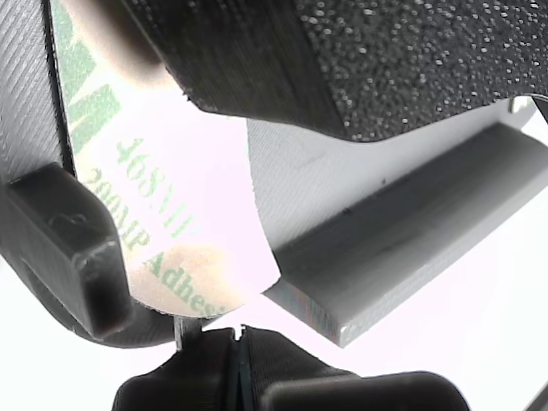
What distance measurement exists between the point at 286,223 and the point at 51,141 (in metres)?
0.055

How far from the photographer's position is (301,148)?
0.123m

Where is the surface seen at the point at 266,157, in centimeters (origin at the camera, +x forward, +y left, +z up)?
(11.7, 0.1, 0.8)

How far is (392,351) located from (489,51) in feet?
0.863

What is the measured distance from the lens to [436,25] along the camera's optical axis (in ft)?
0.213

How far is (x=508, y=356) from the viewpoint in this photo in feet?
1.549

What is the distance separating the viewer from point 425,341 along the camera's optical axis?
0.339 meters

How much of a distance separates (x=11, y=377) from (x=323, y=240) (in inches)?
3.57

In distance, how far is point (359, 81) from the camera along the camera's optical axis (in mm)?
70

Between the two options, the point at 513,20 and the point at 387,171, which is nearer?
the point at 513,20

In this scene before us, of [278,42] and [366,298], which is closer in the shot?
[278,42]

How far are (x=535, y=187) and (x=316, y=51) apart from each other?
4.44 inches

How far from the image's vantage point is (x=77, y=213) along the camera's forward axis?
75mm

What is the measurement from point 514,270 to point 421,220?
0.932 ft

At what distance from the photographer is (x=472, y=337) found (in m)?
0.392

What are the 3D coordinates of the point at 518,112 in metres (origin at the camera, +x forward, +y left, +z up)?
(0.184, -0.069, 0.027)

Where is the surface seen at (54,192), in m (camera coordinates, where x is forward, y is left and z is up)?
(0.080, 0.027, 0.002)

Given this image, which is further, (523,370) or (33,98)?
(523,370)

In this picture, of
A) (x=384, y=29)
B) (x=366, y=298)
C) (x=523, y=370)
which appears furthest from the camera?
(x=523, y=370)

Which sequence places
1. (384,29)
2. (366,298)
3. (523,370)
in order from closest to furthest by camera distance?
(384,29) < (366,298) < (523,370)

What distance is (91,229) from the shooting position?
73mm

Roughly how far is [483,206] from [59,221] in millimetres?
101

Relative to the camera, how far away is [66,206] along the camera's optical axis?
0.076m
